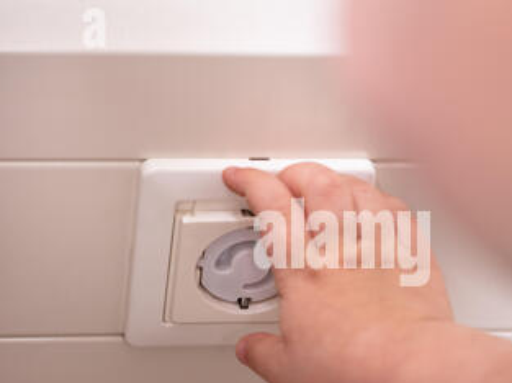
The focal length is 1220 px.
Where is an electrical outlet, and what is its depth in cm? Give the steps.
Location: (203, 254)
Edge pixels: (154, 342), (252, 159)
Span in the image = sqrt((252 - 154)^2 + (342 - 159)^2) = 208 px
Actual span: about 7.0 cm
Distance = focal length * actual span / span in the image = 1220 * 7.0 / 208 = 41.1 cm
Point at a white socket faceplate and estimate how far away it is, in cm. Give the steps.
Location: (157, 241)
Edge pixels: (128, 339), (246, 159)
Span in the image = sqrt((246 - 128)^2 + (339 - 159)^2) = 215 px
Actual span: about 7.2 cm
Distance = focal length * actual span / span in the image = 1220 * 7.2 / 215 = 40.9 cm
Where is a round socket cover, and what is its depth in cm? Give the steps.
Location: (236, 269)
Edge pixels: (216, 239), (256, 300)
Span in the image = sqrt((256 - 216)^2 + (300 - 239)^2) = 73 px
Actual span: about 2.5 cm
Distance = focal length * actual span / span in the image = 1220 * 2.5 / 73 = 41.8 cm
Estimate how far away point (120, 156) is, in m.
0.41
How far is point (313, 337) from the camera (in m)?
0.38
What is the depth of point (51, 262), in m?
0.42
